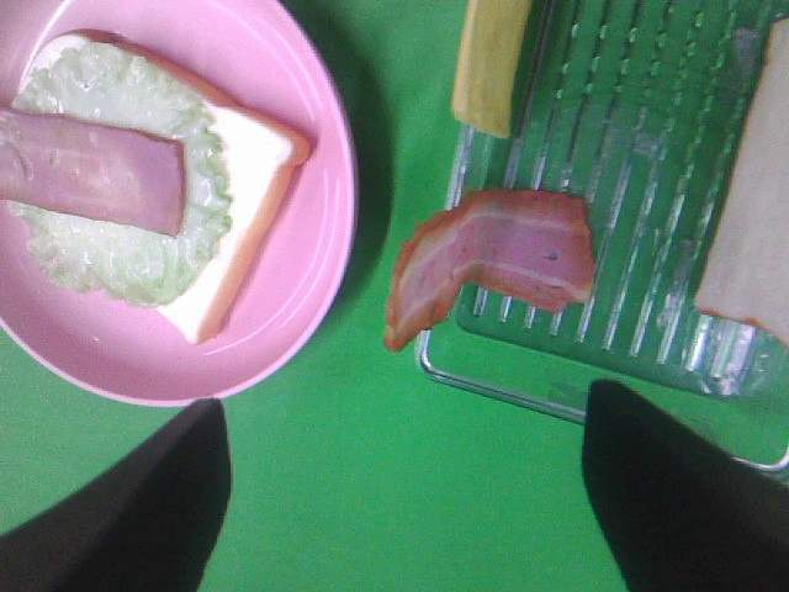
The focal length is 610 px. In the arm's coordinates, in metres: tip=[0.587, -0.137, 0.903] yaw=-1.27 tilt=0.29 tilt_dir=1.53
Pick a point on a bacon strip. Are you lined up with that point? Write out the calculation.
Bacon strip: at (67, 165)
Where the gripper would land: (481, 261)
Offset right in the image ≈ -0.183 m
Offset up in the image ≈ 0.033 m
Image right, in the arm's axes = (cos(yaw), sin(yaw)) = (cos(-1.27), sin(-1.27)) = (0.296, -0.955)
Image up, in the arm's axes = (-sin(yaw), cos(yaw)) = (0.955, 0.296)
Move = offset right × image right + offset up × image up = -0.183 × (0.296, -0.955) + 0.033 × (0.955, 0.296) = (-0.023, 0.185) m
New position = tip + move = (0.587, -0.137) + (-0.023, 0.185) = (0.564, 0.048) m
Distance to move = √((-0.023)² + 0.185²) = 0.186 m
Lined up (within 0.02 m)? 0.186 ≥ 0.02, so no
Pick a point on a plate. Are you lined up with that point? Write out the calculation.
Plate: at (118, 350)
Where the gripper would land: (481, 261)
Offset right in the image ≈ -0.176 m
Offset up in the image ≈ -0.058 m
Image right, in the arm's axes = (cos(yaw), sin(yaw)) = (cos(-1.27), sin(-1.27)) = (0.296, -0.955)
Image up, in the arm's axes = (-sin(yaw), cos(yaw)) = (0.955, 0.296)
Move = offset right × image right + offset up × image up = -0.176 × (0.296, -0.955) + (-0.058) × (0.955, 0.296) = (-0.107, 0.151) m
New position = tip + move = (0.587, -0.137) + (-0.107, 0.151) = (0.480, 0.014) m
Distance to move = √((-0.107)² + 0.151²) = 0.185 m
Lined up (within 0.02 m)? 0.185 ≥ 0.02, so no
